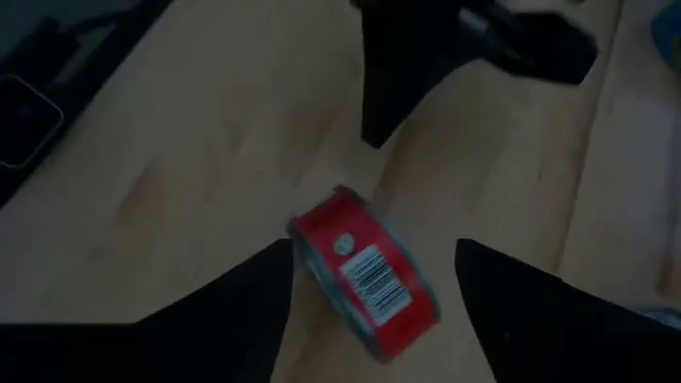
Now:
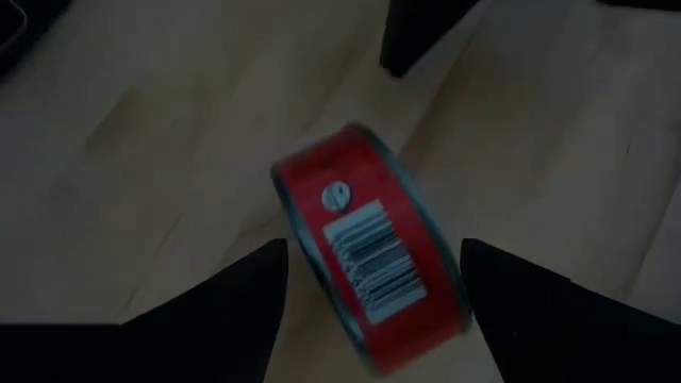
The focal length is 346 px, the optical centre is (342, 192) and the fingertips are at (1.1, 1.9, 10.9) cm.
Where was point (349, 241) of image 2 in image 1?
[357, 275]
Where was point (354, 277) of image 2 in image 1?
[364, 297]
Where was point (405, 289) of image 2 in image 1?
[398, 300]
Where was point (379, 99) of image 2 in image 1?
[353, 155]
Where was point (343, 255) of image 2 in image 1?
[355, 284]
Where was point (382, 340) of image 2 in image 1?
[386, 335]
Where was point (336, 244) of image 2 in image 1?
[350, 277]
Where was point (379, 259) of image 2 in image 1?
[378, 283]
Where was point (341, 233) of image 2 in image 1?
[351, 269]
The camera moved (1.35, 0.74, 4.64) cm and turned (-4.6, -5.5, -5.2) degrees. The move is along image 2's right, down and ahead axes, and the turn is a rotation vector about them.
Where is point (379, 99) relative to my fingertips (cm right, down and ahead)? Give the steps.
Match in image 1: (353, 155)
Lens distortion: small
With the camera's turn undone = (353, 155) rotated by (4.6, 5.5, 5.2) degrees = (391, 129)
Parallax in y = 129 - 99 = 30 px
Pixels from centre = 129 - 192 = -63 px
Depth = (focal length × move down - pixels from centre × move ahead) / parallax = (346 × 0.74 - (-63) × 4.64) / 30 = (256.04 - (-292.32)) / 30 = 548.36 / 30 = 18.3 cm
Right of the camera = (x - centre x) × depth / focal length = (379 - 342) × 18.3 / 346 = 2.0 cm
Down from the camera = (y - centre y) × depth / focal length = (99 - 192) × 18.3 / 346 = -4.9 cm
From the fingertips = (right, down, depth) - fingertips = (2.0, -4.9, 18.3) - (1.1, 1.9, 10.9) = (0.9, -6.8, 7.4) cm
Between the fingers? no
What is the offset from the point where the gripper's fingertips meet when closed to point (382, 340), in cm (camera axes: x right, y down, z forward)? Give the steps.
Match in image 1: (386, 335)
Lens distortion: small
With the camera's turn undone = (386, 335) rotated by (4.6, 5.5, 5.2) degrees = (407, 310)
Parallax in y = 310 - 340 = -30 px
Pixels from centre = 310 - 192 = 118 px
Depth = (focal length × move down - pixels from centre × move ahead) / parallax = (346 × 0.74 - 118 × 4.64) / (-30) = (256.04 - 547.52) / (-30) = -291.48 / (-30) = 9.7 cm
Right of the camera = (x - centre x) × depth / focal length = (382 - 342) × 9.7 / 346 = 1.1 cm
Down from the camera = (y - centre y) × depth / focal length = (340 - 192) × 9.7 / 346 = 4.1 cm
From the fingertips = (right, down, depth) - fingertips = (1.1, 4.1, 9.7) - (1.1, 1.9, 10.9) = (0.0, 2.2, -1.2) cm
Between the fingers? maybe
